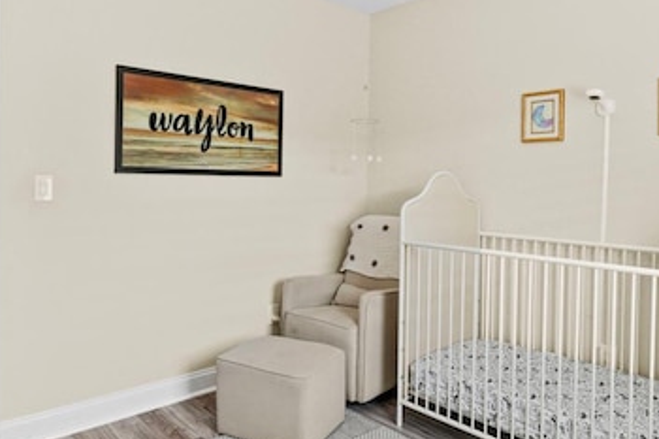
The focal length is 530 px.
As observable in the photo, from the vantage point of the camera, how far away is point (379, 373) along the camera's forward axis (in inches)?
115

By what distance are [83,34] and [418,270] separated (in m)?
2.02

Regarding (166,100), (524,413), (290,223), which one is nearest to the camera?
(524,413)

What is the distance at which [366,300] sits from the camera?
2.85 m

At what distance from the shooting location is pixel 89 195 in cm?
255

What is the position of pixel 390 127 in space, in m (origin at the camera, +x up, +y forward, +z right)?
(0.65, 3.66, 0.42)

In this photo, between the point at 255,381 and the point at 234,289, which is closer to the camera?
the point at 255,381

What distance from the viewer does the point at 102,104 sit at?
2.55m

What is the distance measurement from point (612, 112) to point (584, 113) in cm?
15

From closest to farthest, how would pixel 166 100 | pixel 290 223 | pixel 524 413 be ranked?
1. pixel 524 413
2. pixel 166 100
3. pixel 290 223

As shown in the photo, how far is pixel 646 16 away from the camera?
2.46 meters

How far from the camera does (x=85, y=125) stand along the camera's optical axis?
98.7 inches

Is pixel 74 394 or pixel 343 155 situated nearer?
pixel 74 394

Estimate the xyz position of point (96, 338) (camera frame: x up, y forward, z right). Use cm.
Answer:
(-59, 263, -116)

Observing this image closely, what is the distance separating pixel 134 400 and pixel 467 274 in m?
1.90

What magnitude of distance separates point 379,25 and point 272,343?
235 cm

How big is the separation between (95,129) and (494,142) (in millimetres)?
2174

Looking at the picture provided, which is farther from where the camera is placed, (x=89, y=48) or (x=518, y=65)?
(x=518, y=65)

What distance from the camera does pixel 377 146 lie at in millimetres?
3768

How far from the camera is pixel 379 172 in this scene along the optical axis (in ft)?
12.4

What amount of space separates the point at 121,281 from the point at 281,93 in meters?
1.48

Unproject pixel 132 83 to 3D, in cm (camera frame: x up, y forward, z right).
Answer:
(70, 263, -101)

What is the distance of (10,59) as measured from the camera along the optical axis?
225cm
